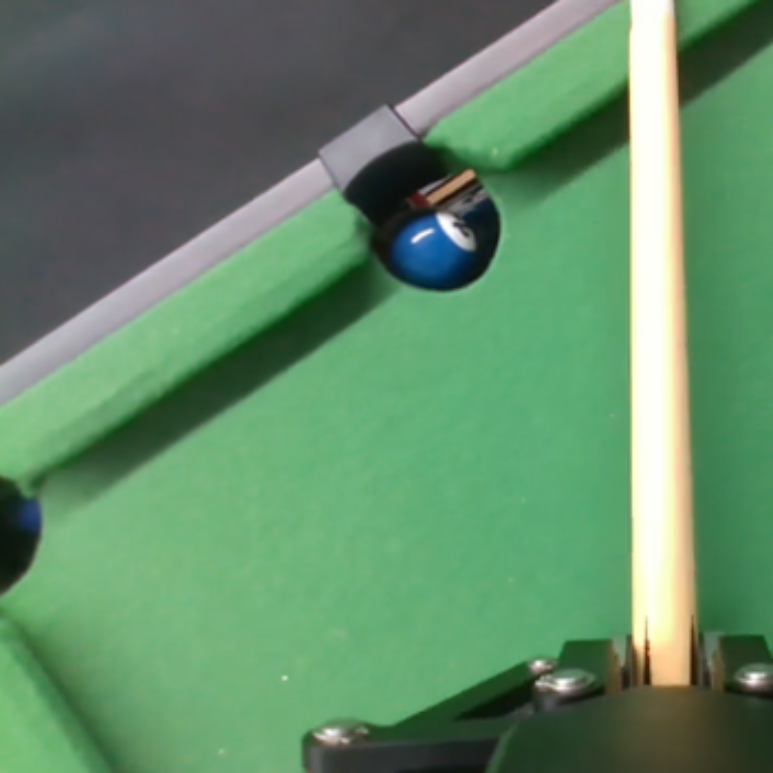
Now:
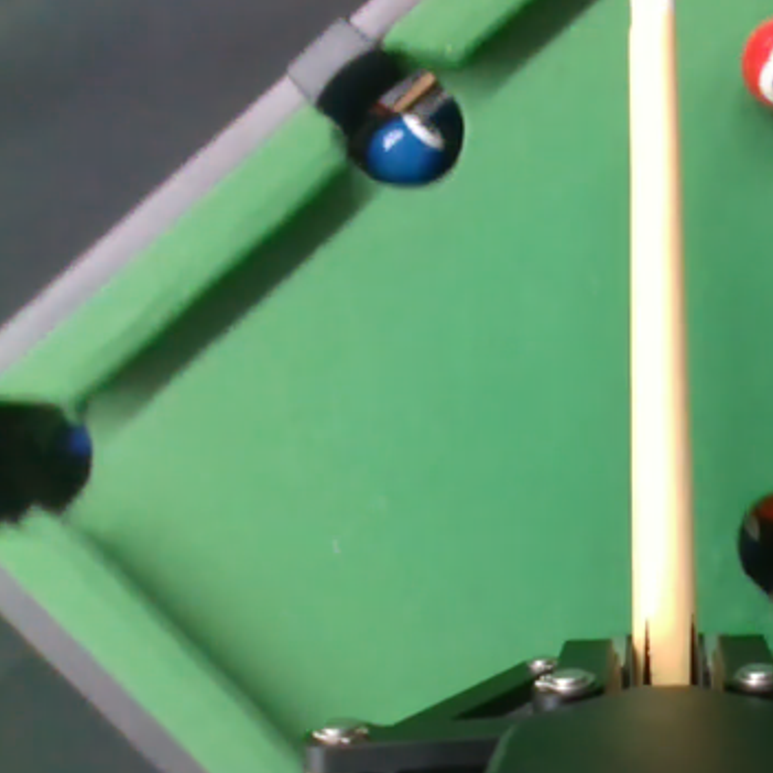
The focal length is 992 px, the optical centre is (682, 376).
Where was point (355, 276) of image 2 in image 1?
[356, 380]
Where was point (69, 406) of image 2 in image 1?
[23, 480]
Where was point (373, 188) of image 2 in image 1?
[392, 286]
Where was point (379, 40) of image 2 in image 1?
[423, 133]
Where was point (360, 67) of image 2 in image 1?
[398, 158]
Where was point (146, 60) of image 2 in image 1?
[177, 112]
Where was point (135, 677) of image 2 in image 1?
out of view
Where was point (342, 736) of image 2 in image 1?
on the gripper
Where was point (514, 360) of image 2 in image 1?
[514, 493]
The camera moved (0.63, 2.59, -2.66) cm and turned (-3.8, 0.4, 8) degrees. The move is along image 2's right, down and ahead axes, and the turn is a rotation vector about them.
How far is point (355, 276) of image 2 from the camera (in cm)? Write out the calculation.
Same point in image 1: (356, 380)
Lens distortion: small
Corrected for the turn = (356, 380) rotated by (3.8, -0.4, -8) degrees = (347, 360)
Disparity in y = 360 − 276 = 84 px
Pixels from centre = 360 − 376 = -16 px
Depth = (focal length × move down − pixels from centre × move ahead) / disparity = (992 × 2.59 − (-16) × (-2.66)) / 84 = (2569.28 − 42.56) / 84 = 2526.72 / 84 = 30.1 cm
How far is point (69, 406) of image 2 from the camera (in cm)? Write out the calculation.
Same point in image 1: (23, 480)
Lens distortion: small
Corrected for the turn = (23, 480) rotated by (3.8, -0.4, -8) degrees = (34, 505)
Disparity in y = 505 − 406 = 99 px
Pixels from centre = 505 − 376 = 129 px
Depth = (focal length × move down − pixels from centre × move ahead) / disparity = (992 × 2.59 − 129 × (-2.66)) / 99 = (2569.28 − (-343.14)) / 99 = 2912.42 / 99 = 29.4 cm
